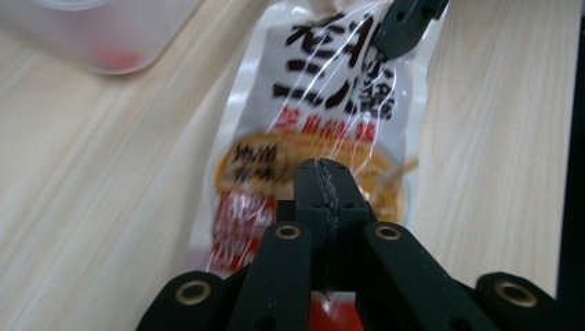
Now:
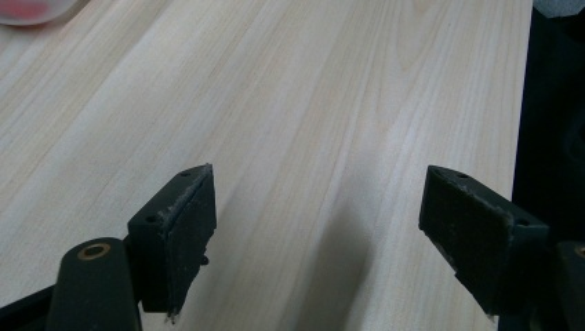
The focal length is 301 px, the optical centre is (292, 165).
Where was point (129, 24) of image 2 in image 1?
[205, 67]
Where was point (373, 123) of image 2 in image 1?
[429, 160]
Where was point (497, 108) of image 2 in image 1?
[544, 142]
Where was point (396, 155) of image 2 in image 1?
[451, 190]
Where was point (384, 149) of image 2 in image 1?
[439, 185]
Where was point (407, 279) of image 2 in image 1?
hidden
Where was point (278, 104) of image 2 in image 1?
hidden
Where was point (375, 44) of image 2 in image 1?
[429, 82]
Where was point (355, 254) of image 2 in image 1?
hidden
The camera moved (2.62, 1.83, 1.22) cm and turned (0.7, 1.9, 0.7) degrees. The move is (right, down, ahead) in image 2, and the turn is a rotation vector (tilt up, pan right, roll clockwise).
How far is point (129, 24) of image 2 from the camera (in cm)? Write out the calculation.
Match in image 1: (205, 67)
Lens distortion: small
With the camera's turn undone = (205, 67) rotated by (-0.7, -1.9, -0.7) degrees = (193, 71)
Parallax in x = 193 - 129 = 64 px
Pixels from centre = 193 - 292 = -99 px
Depth = (focal length * move right - pixels from centre * move ahead) / parallax = (301 * 2.62 - (-99) * 1.22) / 64 = (788.62 - (-120.78)) / 64 = 909.4 / 64 = 14.2 cm
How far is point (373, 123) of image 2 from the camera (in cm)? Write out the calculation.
Match in image 1: (429, 160)
Lens distortion: small
With the camera's turn undone = (429, 160) rotated by (-0.7, -1.9, -0.7) degrees = (417, 162)
Parallax in x = 417 - 373 = 44 px
Pixels from centre = 417 - 292 = 125 px
Depth = (focal length * move right - pixels from centre * move ahead) / parallax = (301 * 2.62 - 125 * 1.22) / 44 = (788.62 - 152.5) / 44 = 636.12 / 44 = 14.5 cm
